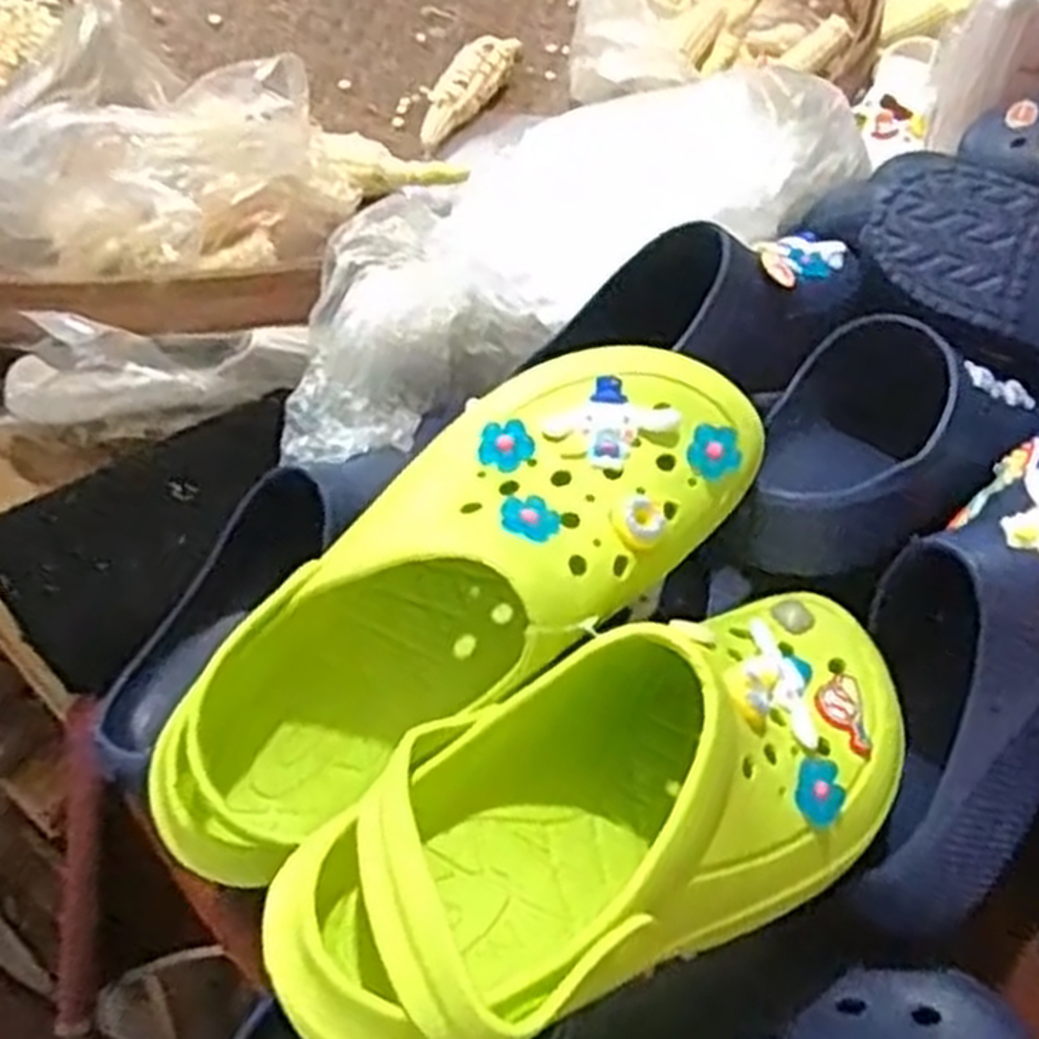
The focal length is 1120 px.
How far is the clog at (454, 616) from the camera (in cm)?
47.2
